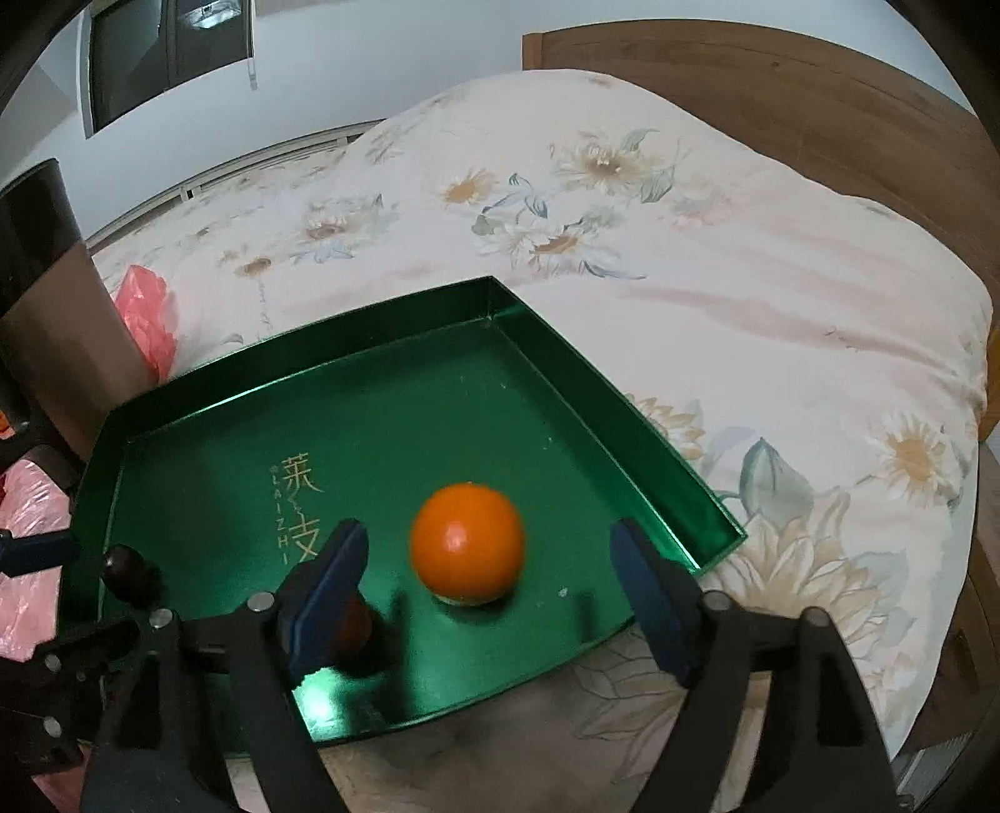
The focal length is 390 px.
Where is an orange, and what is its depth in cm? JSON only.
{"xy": [467, 543], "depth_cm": 11.4}
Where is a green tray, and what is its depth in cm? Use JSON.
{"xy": [625, 431], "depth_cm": 16.5}
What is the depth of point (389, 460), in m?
0.18
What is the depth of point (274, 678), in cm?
4.9
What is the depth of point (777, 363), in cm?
20.7
